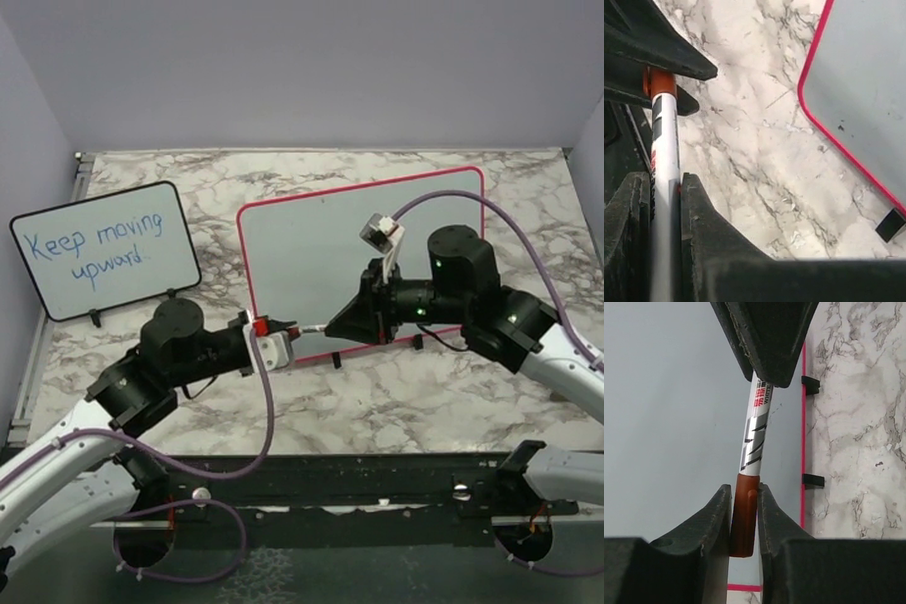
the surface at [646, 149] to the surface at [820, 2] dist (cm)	23.8
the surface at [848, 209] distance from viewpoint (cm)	38.0
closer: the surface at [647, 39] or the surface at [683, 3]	surface at [647, 39]
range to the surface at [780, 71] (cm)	42.8
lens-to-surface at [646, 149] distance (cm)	46.5
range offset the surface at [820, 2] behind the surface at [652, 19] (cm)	23.9
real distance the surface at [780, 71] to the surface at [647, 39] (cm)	26.5
